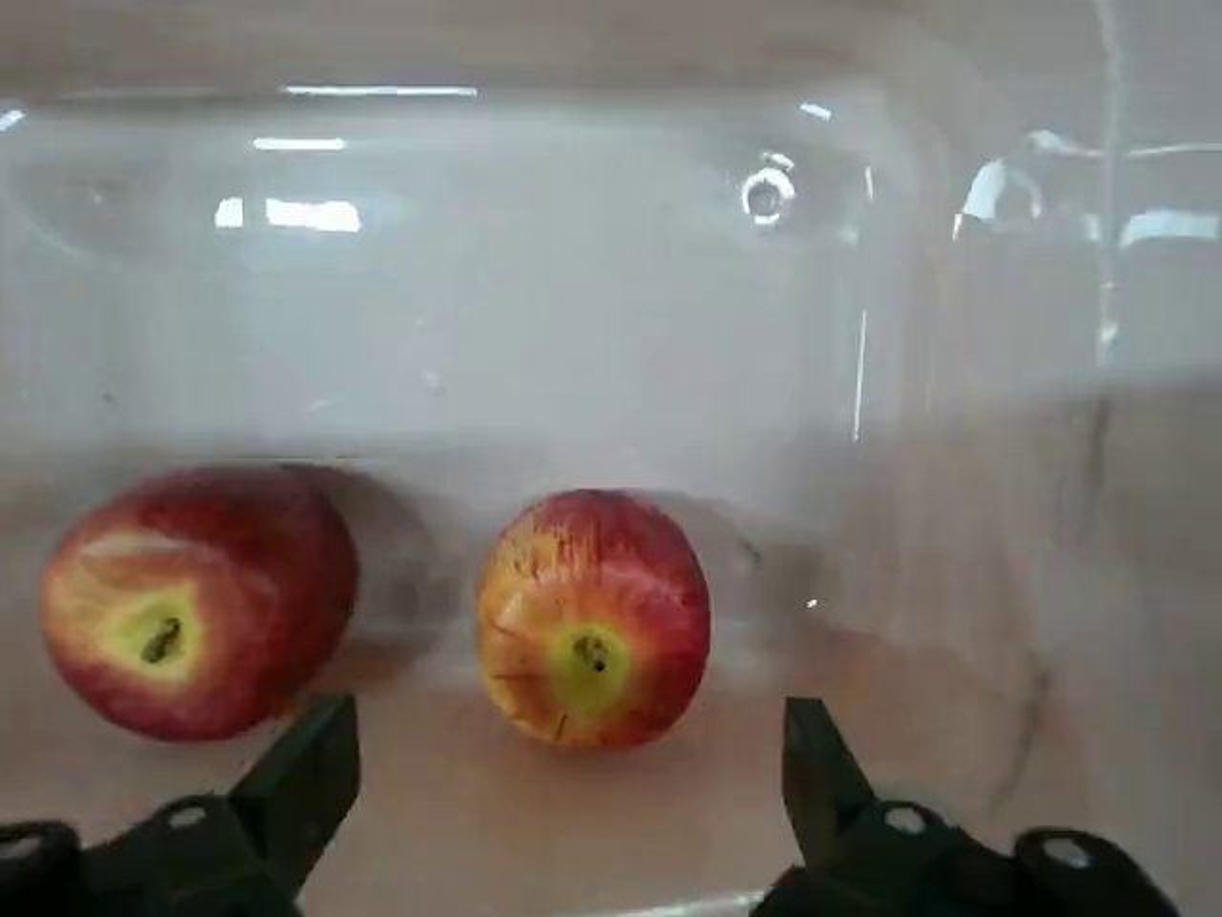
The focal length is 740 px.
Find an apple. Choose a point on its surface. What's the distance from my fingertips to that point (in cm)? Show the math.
Where the fingertips would meet: pixel (575, 709), depth ≈ 15.6 cm
Apple: pixel (590, 614), depth ≈ 18.3 cm
Ahead = object depth - fingertip depth = 18.3 - 15.6 = 2.7 cm
Right of the fingertips ≈ 0.2 cm
Down from the fingertips ≈ -1.5 cm
Total distance = √(ahead² + right² + down²) = √(2.7² + 0.2² + (-1.5)²) = 3.1 cm
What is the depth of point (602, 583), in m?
0.18
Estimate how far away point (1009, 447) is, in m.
0.17
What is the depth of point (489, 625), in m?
0.19
